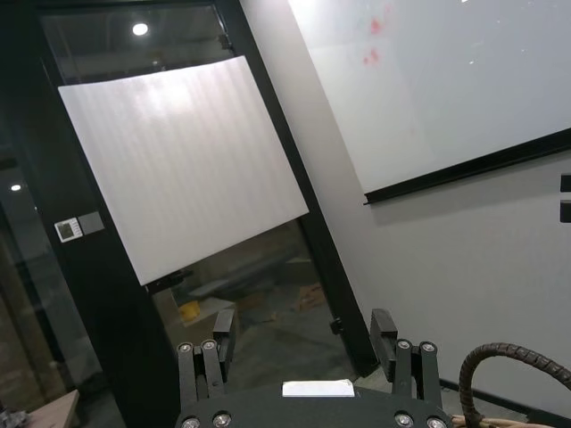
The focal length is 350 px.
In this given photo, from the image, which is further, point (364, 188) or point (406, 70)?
point (364, 188)

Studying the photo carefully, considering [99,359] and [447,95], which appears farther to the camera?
[99,359]

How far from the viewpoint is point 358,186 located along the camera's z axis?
1710mm

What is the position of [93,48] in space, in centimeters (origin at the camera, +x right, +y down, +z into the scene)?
(-88.6, -79.7, 163.4)

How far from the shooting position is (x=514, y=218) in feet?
3.77

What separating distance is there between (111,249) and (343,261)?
3.957 feet

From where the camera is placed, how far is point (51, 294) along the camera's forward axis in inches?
56.62

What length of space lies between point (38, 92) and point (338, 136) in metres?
1.36

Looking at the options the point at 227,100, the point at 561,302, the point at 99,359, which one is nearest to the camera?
the point at 561,302

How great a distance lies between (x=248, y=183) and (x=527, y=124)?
123.0 cm

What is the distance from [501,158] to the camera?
1110mm

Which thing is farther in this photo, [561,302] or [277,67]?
[277,67]

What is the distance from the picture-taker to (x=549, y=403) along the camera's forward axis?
4.325 ft

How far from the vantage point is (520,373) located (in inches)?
53.96

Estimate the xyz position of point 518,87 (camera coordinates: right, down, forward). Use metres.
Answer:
(0.692, -0.379, 1.011)

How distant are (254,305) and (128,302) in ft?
2.01

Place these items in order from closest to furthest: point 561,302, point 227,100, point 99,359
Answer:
point 561,302 < point 99,359 < point 227,100

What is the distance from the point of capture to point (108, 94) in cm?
161.9

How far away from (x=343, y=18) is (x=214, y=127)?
2.619 ft

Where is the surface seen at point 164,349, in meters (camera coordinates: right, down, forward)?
(-0.528, 0.594, 1.575)

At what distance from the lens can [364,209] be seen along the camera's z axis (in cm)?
172.8

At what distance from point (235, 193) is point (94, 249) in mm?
703

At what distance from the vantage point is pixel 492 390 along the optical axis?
4.948ft
